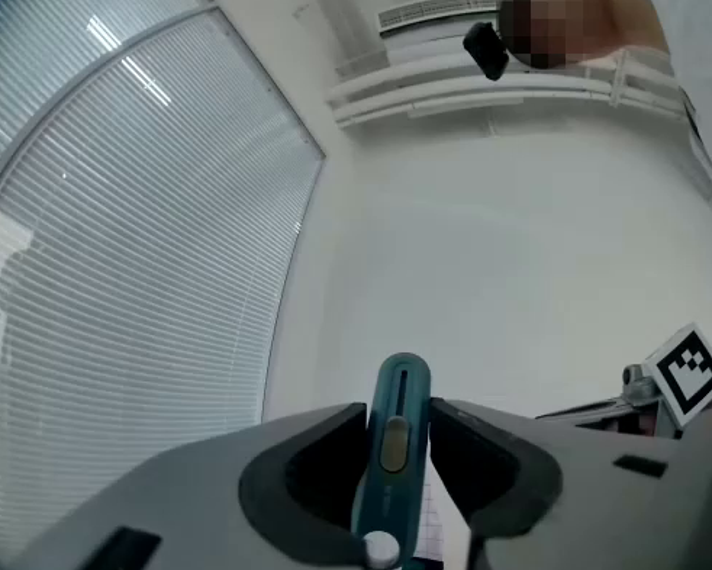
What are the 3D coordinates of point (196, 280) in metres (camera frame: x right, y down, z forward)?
(-0.548, -0.021, 0.688)

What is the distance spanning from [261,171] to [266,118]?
301 mm

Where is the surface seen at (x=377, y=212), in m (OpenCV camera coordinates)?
(0.130, -0.460, 1.348)

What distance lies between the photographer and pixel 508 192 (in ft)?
3.271

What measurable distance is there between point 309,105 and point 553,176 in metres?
1.543

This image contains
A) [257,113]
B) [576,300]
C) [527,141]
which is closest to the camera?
[576,300]

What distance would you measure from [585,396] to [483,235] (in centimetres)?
86.4

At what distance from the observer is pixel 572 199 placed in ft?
2.636

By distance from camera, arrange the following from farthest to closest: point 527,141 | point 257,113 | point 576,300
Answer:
1. point 527,141
2. point 257,113
3. point 576,300

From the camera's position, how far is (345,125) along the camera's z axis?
4.802 feet

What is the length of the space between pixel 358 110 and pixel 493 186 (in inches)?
41.84

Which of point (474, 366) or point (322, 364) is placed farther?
point (322, 364)

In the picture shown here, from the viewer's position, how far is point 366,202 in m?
1.432

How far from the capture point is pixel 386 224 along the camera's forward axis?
50.22 inches

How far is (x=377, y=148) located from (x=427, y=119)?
1.744 ft

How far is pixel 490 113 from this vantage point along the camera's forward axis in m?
1.314

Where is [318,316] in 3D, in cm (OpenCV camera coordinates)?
(-20.6, 17.1, 118.3)

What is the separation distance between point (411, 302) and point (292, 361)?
0.627 metres

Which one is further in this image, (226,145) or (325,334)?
(325,334)

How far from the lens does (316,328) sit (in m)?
1.161

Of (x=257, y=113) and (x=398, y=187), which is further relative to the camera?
(x=398, y=187)

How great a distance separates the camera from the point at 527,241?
33.53 inches

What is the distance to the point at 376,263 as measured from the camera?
119.0 cm
